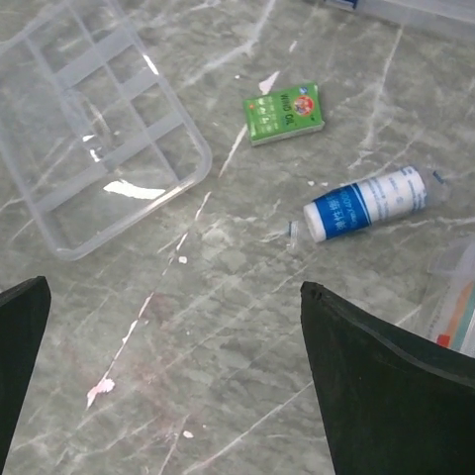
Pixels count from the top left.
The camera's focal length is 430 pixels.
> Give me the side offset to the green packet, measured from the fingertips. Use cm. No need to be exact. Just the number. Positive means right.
8
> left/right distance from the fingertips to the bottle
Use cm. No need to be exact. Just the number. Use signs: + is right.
14
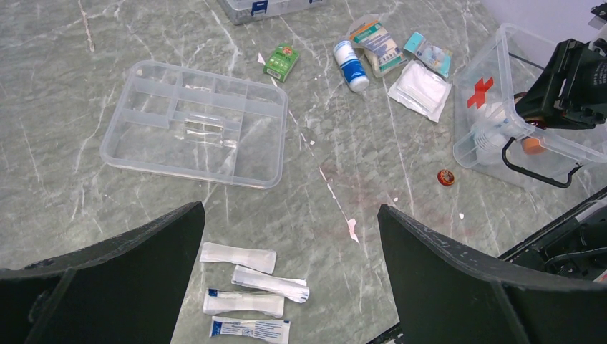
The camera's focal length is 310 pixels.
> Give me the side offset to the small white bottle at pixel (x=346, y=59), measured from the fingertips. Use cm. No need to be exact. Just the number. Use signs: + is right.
7
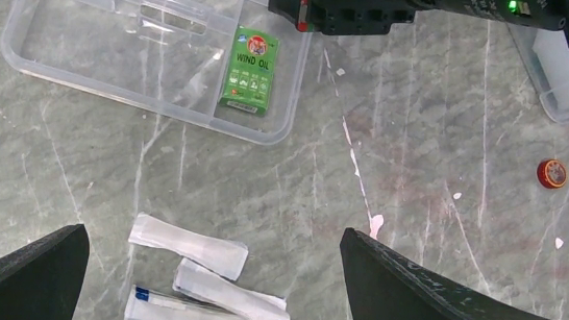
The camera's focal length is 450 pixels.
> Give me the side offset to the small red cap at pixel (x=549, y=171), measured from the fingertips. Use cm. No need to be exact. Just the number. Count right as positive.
28
